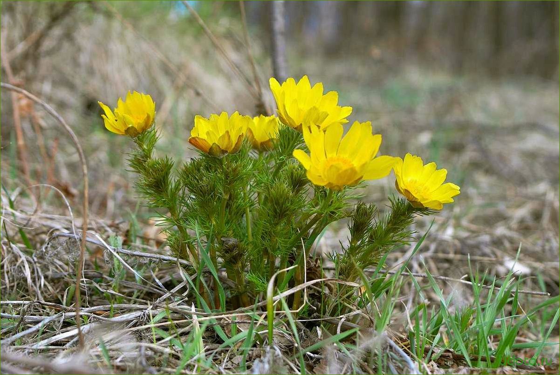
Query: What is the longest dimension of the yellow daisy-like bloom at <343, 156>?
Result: 56 mm.
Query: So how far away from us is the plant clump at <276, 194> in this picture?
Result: 366 mm.
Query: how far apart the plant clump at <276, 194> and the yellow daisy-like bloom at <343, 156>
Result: 44 mm.
